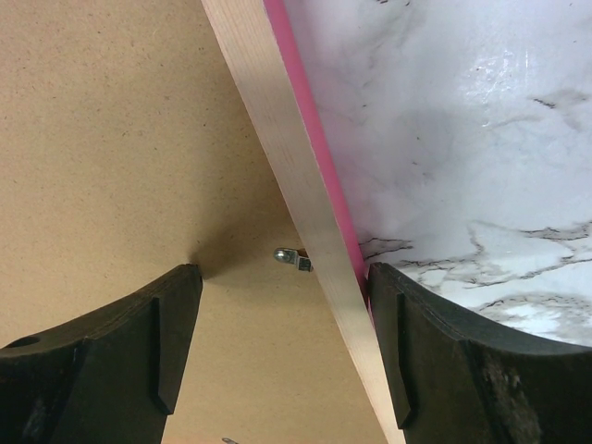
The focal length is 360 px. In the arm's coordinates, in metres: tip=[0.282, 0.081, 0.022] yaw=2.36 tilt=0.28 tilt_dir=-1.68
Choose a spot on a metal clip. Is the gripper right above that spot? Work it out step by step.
Metal clip: at (297, 258)
Where the gripper would land: (284, 268)
Error right in the image: about 0.005 m
Error up in the image: about 0.006 m
Image right, in the arm's axes = (cos(yaw), sin(yaw)) = (cos(2.36), sin(2.36)) = (-0.710, 0.704)
Image up, in the arm's axes = (-sin(yaw), cos(yaw)) = (-0.704, -0.710)
Move = error right * image right + error up * image up = 0.005 * (-0.710, 0.704) + 0.006 * (-0.704, -0.710) = (-0.008, -0.001) m
Target = tip + move = (0.282, 0.081) + (-0.008, -0.001) = (0.274, 0.080) m
Length of the move = sqrt((-0.008)^2 + (-0.001)^2) = 0.008 m
Lined up (within 0.02 m)? 0.008 < 0.02, so yes
